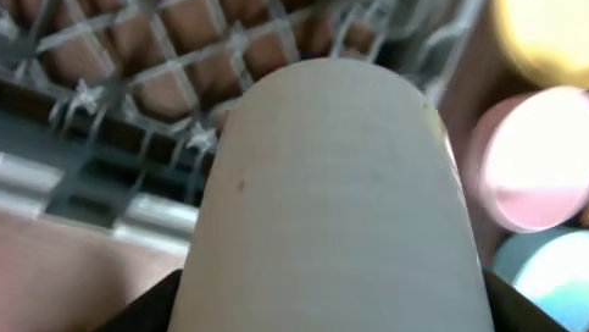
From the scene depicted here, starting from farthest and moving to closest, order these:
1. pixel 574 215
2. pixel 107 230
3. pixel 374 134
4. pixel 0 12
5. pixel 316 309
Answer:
pixel 574 215 → pixel 0 12 → pixel 107 230 → pixel 374 134 → pixel 316 309

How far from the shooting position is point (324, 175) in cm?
7.6

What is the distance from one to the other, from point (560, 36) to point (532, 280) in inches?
9.52

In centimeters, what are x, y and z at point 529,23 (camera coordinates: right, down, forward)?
(20.3, -12.3, 32.3)

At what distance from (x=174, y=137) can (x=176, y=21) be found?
7.6 centimetres

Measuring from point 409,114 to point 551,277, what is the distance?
40.5 cm

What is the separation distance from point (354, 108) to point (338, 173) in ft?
0.06

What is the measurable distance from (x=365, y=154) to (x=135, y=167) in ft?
0.74

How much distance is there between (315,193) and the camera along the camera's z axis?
74 millimetres

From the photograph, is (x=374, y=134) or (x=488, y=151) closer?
(x=374, y=134)

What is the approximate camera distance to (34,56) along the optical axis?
0.794ft

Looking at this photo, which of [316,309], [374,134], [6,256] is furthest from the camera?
[6,256]

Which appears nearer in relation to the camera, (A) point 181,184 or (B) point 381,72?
(B) point 381,72

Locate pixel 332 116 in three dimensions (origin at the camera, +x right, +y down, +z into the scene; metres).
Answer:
(0.008, -0.011, 0.085)

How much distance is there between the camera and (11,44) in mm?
236

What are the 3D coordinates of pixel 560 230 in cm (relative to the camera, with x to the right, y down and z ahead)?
(24.1, 5.8, 34.1)

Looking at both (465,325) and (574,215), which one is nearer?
(465,325)

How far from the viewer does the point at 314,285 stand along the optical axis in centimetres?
6.3

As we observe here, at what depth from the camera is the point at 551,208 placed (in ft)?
1.09

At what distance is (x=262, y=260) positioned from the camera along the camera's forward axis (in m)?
0.07

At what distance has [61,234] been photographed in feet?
0.94

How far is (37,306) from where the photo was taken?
29.6 centimetres

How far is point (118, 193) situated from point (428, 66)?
0.19 meters
